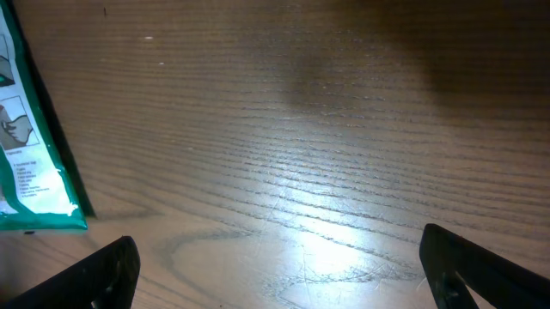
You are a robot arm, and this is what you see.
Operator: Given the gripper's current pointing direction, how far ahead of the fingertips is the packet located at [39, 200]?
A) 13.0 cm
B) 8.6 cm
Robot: A
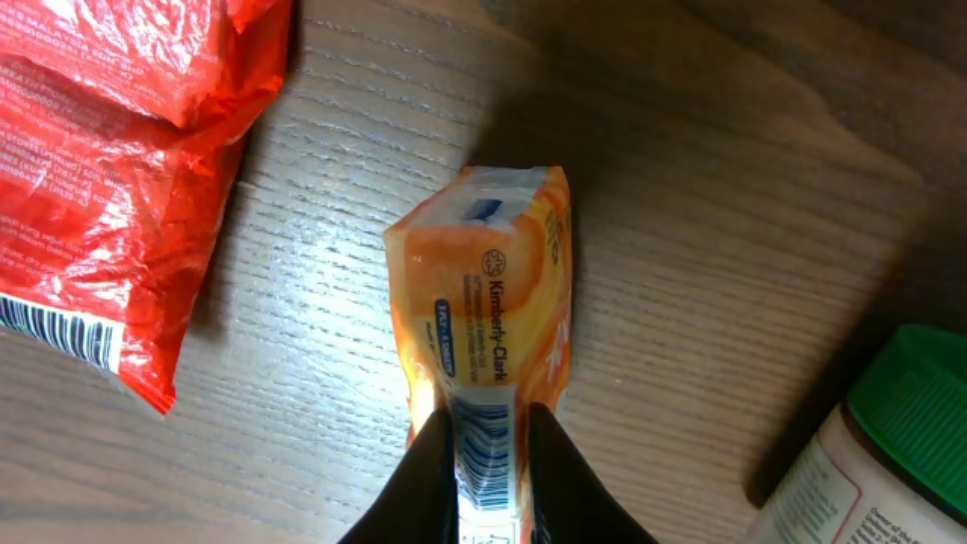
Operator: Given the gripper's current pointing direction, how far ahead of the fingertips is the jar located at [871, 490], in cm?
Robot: 0.8 cm
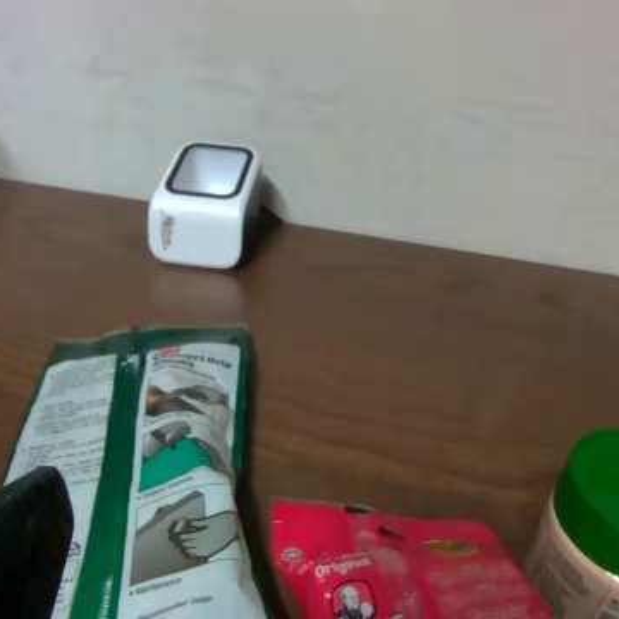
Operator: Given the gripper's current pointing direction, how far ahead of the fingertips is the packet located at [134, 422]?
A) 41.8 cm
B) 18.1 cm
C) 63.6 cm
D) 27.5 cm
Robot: B
